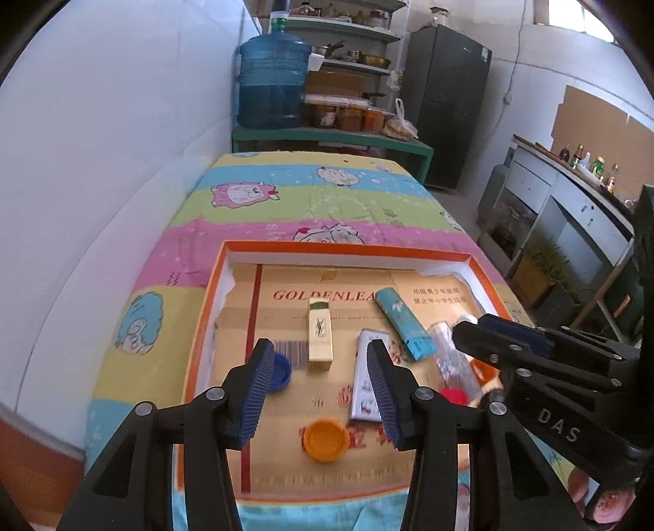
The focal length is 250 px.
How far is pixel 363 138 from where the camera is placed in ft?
2.79

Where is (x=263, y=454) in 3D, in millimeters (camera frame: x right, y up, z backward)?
(-40, -119, -139)

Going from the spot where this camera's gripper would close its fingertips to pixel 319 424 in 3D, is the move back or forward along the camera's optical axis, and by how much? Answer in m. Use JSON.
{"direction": "forward", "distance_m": 0.020}

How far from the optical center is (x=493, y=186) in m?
1.36

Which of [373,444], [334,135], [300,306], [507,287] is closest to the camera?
[373,444]

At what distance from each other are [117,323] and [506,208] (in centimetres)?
170.8

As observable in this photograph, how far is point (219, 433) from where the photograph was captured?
6.2cm

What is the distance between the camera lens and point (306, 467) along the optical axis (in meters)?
0.14

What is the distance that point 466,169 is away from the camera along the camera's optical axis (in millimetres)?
1930

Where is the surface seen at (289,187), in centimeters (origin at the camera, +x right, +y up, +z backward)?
(-5.9, 16.8, -43.3)

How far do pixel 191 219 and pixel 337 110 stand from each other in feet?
2.66

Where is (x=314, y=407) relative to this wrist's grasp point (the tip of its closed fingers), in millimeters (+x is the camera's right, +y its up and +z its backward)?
(-5, -59, -39)

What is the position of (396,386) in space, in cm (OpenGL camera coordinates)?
(2.7, -3.9, -8.3)

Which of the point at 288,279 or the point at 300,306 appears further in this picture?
the point at 288,279

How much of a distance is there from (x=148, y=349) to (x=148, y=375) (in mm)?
27

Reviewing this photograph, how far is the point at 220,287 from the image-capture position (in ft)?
0.75

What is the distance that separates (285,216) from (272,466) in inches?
12.29

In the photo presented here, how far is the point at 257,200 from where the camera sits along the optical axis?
388 mm

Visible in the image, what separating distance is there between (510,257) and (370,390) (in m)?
1.47

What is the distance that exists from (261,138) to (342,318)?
2.729 feet

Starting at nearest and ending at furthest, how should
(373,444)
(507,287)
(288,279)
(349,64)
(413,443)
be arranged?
1. (413,443)
2. (373,444)
3. (288,279)
4. (507,287)
5. (349,64)

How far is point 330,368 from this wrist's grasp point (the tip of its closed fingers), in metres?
0.07

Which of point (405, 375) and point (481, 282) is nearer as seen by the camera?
point (405, 375)

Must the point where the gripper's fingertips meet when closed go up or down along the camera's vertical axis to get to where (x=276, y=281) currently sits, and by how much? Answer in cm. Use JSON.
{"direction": "up", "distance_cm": 3.4}

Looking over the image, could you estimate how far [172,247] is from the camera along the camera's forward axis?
282 millimetres

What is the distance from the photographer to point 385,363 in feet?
0.32

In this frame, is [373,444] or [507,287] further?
[507,287]
